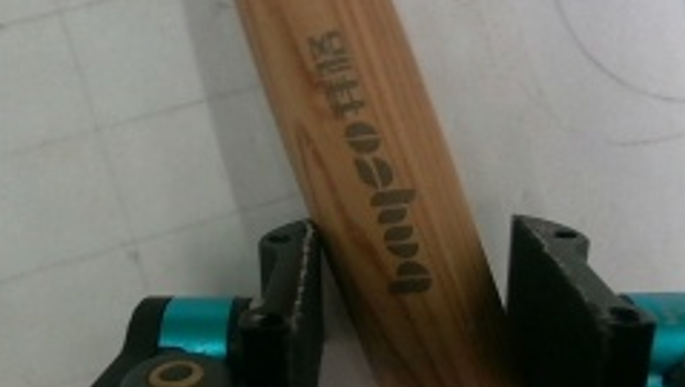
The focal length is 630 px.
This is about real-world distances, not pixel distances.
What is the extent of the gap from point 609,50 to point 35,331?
0.357 ft

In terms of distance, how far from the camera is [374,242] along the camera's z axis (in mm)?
83

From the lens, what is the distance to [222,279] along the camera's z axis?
4.10 inches

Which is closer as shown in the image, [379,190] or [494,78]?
[379,190]

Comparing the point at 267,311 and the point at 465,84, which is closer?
the point at 267,311

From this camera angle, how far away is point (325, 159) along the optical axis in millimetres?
85

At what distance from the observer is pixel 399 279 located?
0.08 metres

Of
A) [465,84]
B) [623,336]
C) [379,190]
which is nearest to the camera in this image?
[623,336]

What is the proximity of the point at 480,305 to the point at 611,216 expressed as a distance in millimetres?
43

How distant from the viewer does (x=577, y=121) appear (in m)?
0.11

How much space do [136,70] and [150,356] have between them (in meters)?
0.05

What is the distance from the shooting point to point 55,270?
101 millimetres

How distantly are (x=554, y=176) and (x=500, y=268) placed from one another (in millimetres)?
19

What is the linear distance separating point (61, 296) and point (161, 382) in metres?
0.05

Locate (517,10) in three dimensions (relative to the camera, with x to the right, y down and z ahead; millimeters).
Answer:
(30, -31, 110)

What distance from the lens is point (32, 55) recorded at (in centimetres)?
10.1

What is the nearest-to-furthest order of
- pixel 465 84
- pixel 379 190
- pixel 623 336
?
pixel 623 336 < pixel 379 190 < pixel 465 84

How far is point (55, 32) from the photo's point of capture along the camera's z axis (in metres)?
0.10

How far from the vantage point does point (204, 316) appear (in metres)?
0.07

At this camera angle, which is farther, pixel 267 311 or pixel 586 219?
pixel 586 219

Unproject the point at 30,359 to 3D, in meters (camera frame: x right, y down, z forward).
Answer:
(-0.051, 0.027, 0.101)

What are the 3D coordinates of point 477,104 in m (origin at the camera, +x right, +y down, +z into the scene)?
(0.023, -0.015, 0.109)

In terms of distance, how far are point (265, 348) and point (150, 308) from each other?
17mm
